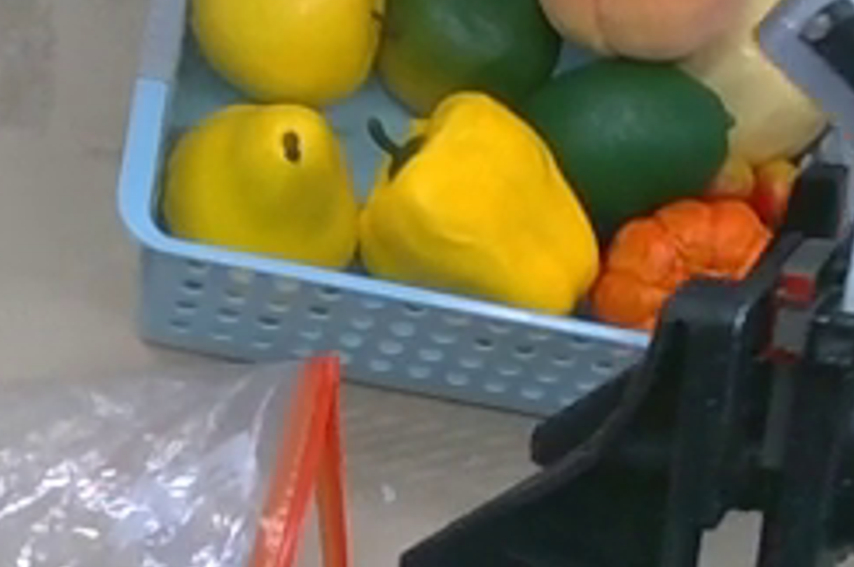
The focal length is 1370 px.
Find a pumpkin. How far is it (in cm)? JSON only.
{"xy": [691, 239], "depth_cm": 49.1}
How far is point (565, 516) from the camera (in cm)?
31.9
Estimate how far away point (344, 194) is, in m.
0.478
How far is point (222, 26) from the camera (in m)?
0.503
